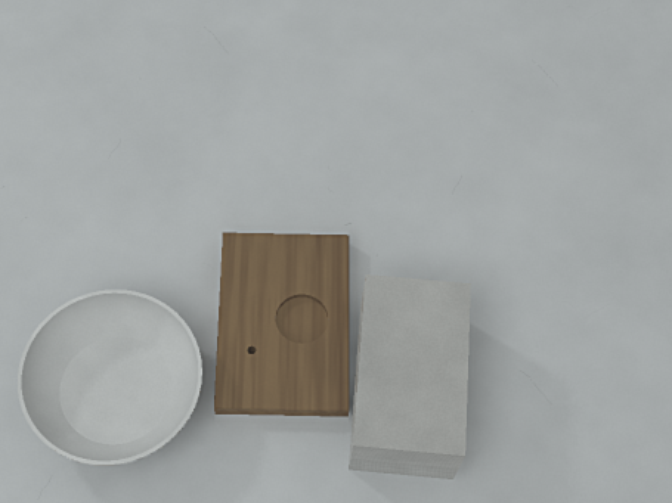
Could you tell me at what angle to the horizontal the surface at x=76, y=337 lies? 46 degrees
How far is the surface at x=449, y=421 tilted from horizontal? 0 degrees
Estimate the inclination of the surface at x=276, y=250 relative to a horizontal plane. 0 degrees
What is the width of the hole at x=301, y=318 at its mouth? 27 millimetres
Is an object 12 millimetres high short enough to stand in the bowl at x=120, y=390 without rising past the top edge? yes
